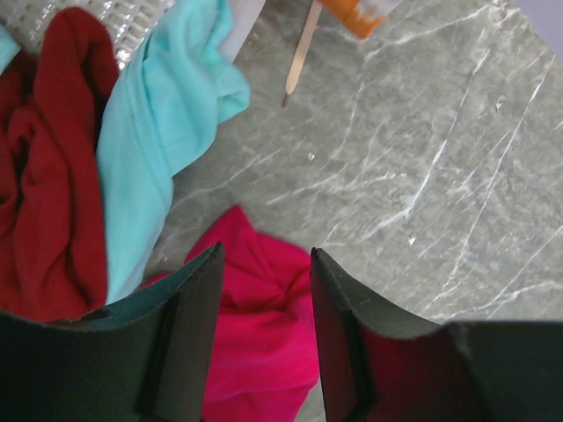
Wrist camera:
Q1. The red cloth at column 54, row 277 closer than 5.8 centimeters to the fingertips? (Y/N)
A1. N

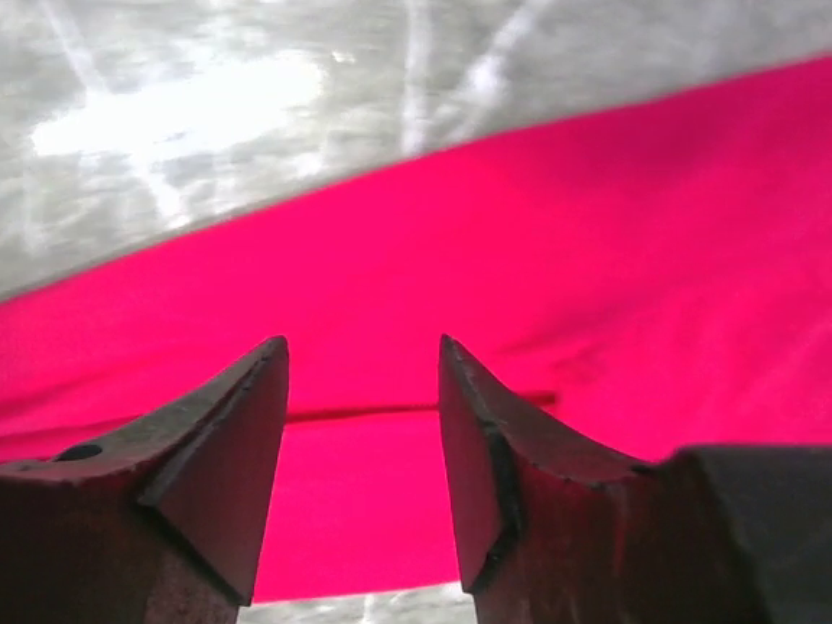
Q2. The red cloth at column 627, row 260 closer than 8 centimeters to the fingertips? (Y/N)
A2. N

